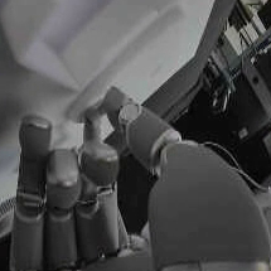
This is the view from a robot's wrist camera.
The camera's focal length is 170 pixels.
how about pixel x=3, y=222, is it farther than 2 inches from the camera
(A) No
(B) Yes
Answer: B
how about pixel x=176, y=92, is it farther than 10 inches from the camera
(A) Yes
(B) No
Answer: A
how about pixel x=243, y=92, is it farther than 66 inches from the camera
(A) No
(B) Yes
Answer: A
